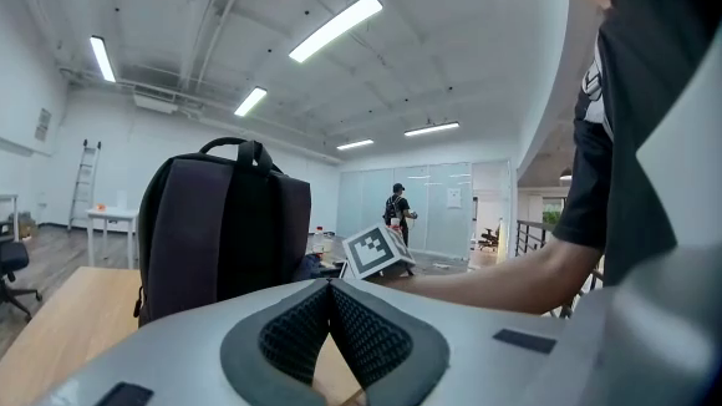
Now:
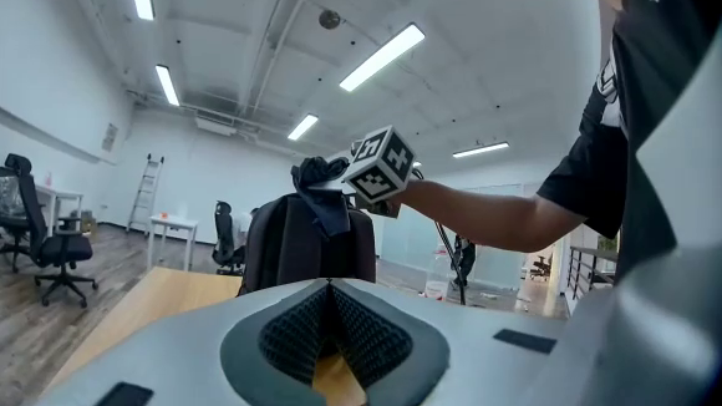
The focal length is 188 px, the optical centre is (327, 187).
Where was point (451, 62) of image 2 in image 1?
[407, 40]
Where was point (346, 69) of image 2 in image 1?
[298, 38]
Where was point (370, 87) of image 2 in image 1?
[322, 61]
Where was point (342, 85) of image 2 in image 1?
[293, 55]
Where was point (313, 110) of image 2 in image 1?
[261, 83]
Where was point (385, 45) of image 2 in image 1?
[339, 14]
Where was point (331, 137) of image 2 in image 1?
[281, 113]
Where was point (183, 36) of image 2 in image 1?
[122, 3]
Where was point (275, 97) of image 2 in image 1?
[221, 70]
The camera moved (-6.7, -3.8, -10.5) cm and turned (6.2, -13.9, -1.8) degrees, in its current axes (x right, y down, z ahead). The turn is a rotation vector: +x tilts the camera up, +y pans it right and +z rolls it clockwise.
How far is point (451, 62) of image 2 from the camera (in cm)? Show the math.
Match in image 1: (407, 40)
Lens distortion: too large to triangulate
Depth by eye ≈ 238.4 cm
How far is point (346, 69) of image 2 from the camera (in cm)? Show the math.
Match in image 1: (298, 38)
Lens distortion: too large to triangulate
Depth by eye ≈ 297.3 cm
